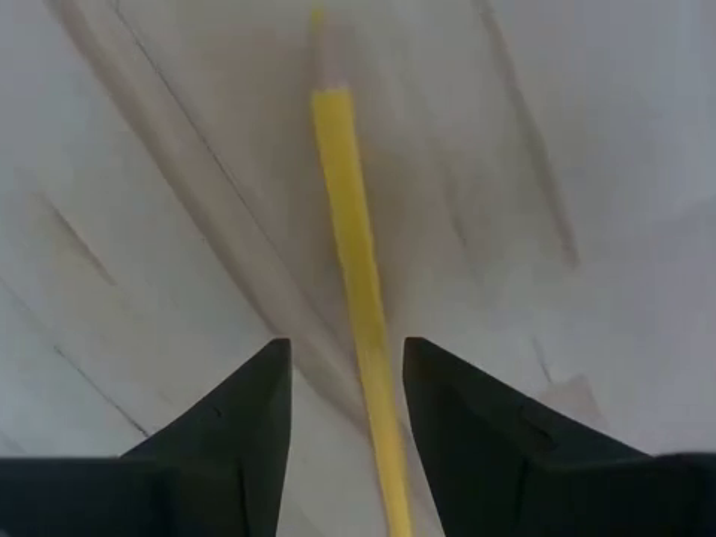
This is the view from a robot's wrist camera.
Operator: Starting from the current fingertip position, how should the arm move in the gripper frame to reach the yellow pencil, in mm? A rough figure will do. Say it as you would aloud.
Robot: left three millimetres, then up forty-nine millimetres, then forward nine millimetres
